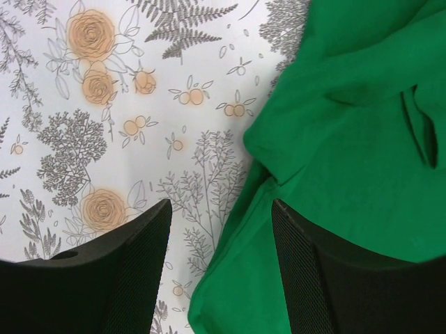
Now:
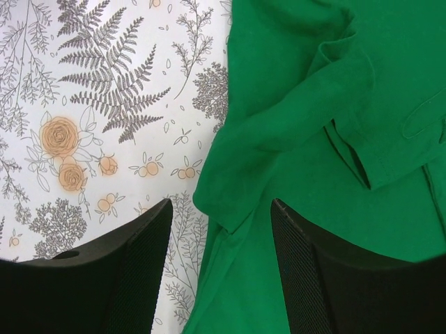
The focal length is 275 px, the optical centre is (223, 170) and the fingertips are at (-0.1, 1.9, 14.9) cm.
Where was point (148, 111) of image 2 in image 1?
[204, 28]
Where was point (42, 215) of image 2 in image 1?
[56, 125]
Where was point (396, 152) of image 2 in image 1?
out of view
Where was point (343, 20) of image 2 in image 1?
out of view
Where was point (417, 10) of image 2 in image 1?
out of view
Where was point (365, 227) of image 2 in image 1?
[413, 208]
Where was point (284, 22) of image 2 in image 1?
out of view
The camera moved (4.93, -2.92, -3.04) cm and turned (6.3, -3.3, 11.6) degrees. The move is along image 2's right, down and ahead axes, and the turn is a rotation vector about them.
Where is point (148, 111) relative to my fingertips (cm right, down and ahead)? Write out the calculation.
In image 1: (204, 28)
Lens distortion: small
Corrected for the turn = (204, 28) rotated by (-6.3, 3.3, -11.6) degrees = (197, 69)
Shift in x = 197 - 148 = 49 px
Pixels from centre = 197 - 223 = -26 px
Depth = (focal length * move right - pixels from centre * move ahead) / shift = (275 * 4.93 - (-26) * (-3.04)) / 49 = (1355.75 - 79.04) / 49 = 1276.71 / 49 = 26.1 cm
Right of the camera = (x - centre x) * depth / focal length = (148 - 223) * 26.1 / 275 = -7.1 cm
Down from the camera = (y - centre y) * depth / focal length = (111 - 170) * 26.1 / 275 = -5.6 cm
Offset = (right, down, depth) - fingertips = (-7.1, -5.6, 26.1) - (-0.1, 1.9, 14.9) = (-7.0, -7.5, 11.2) cm
If I closed now, would that point be between the fingertips? no
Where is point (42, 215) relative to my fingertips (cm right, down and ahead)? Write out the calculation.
In image 1: (56, 125)
Lens distortion: small
Corrected for the turn = (56, 125) rotated by (-6.3, 3.3, -11.6) degrees = (75, 188)
Shift in x = 75 - 42 = 33 px
Pixels from centre = 75 - 223 = -148 px
Depth = (focal length * move right - pixels from centre * move ahead) / shift = (275 * 4.93 - (-148) * (-3.04)) / 33 = (1355.75 - 449.92) / 33 = 905.83 / 33 = 27.4 cm
Right of the camera: about -18.3 cm
Down from the camera: about 4.6 cm
Offset = (right, down, depth) - fingertips = (-18.3, 4.6, 27.4) - (-0.1, 1.9, 14.9) = (-18.2, 2.7, 12.5) cm
If I closed now, would that point be between the fingertips? no
